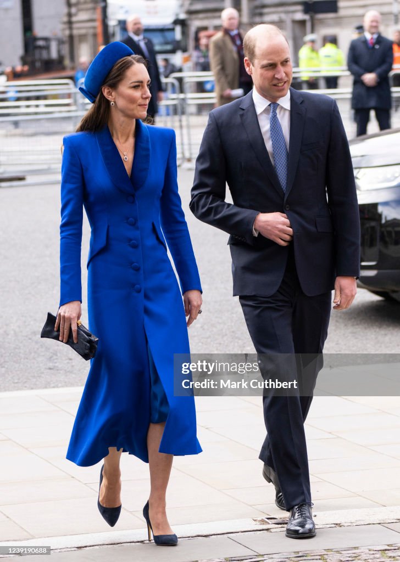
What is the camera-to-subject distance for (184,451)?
160 inches

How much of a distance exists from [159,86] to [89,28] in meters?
54.0

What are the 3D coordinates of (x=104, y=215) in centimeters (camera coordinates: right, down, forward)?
(-35, -24, 421)

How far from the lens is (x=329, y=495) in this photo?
471 cm

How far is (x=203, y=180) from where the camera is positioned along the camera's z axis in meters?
4.54

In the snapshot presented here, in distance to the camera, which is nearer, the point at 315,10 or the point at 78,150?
the point at 78,150

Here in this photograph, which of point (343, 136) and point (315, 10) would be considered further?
point (315, 10)

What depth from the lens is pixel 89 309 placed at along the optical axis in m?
4.18

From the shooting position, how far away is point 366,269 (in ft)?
26.2

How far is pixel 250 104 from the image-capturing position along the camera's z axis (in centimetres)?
450

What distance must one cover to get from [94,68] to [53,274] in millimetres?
6050

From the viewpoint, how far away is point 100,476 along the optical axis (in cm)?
431

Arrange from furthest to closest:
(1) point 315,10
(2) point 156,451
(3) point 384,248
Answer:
(1) point 315,10
(3) point 384,248
(2) point 156,451

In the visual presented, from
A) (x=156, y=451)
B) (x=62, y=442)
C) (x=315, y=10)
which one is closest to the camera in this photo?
(x=156, y=451)

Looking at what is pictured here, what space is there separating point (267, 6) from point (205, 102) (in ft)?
131

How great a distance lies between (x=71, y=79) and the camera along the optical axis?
46.3m

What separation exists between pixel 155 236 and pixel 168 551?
3.76 ft

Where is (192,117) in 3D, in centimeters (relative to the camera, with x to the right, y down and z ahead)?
(-12, -257, 1802)

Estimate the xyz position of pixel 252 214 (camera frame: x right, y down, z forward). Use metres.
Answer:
(0.20, -0.25, 4.36)

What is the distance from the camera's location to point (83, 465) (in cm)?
413

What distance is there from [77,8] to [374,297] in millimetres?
63591

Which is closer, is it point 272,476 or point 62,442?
point 272,476

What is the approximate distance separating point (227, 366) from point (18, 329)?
2115 mm
